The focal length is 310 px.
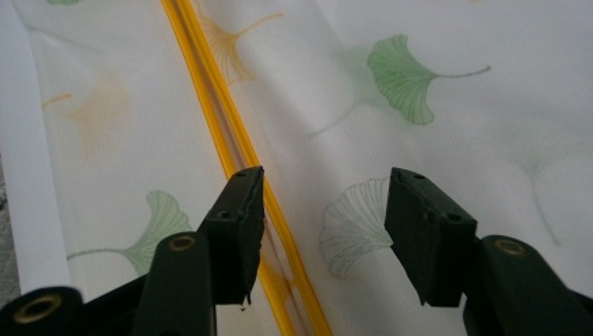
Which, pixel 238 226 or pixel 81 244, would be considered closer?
pixel 238 226

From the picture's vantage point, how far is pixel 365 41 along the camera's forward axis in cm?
16.4

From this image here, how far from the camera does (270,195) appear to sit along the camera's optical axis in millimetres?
139

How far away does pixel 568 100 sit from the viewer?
5.83 inches

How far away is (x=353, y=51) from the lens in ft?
0.534

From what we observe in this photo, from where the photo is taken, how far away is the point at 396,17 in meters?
0.169

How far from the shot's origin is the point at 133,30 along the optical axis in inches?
6.86

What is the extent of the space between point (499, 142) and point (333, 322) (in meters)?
0.112

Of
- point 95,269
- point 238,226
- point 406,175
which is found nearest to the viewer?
point 238,226

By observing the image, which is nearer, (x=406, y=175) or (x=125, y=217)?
(x=406, y=175)

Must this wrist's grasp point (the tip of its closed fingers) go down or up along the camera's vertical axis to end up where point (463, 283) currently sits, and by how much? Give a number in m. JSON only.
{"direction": "down", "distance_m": 0.020}

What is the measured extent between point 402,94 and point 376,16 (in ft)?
0.169

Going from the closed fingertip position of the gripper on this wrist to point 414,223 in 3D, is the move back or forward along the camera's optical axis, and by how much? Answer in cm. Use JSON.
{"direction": "back", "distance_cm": 3.1}

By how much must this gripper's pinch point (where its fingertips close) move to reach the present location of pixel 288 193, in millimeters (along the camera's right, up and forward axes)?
(-12, -5, 27)

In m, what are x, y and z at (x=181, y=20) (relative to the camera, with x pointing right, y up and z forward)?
(-0.066, 0.084, 0.173)

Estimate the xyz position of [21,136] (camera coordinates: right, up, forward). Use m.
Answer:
(-0.143, 0.016, 0.157)

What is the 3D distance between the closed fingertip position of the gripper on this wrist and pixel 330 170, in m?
0.031

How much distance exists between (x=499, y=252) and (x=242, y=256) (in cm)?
5.6

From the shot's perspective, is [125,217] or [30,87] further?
[30,87]

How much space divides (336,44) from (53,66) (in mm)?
158

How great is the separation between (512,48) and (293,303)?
0.554ft

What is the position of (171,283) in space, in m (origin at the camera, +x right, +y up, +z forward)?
(-0.023, -0.021, 0.055)

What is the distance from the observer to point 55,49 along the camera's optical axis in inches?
6.81

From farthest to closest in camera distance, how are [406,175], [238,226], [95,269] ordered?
[95,269] > [406,175] > [238,226]

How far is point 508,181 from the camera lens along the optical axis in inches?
5.38

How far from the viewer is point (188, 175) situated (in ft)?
0.474

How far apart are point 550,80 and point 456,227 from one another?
13.7 cm
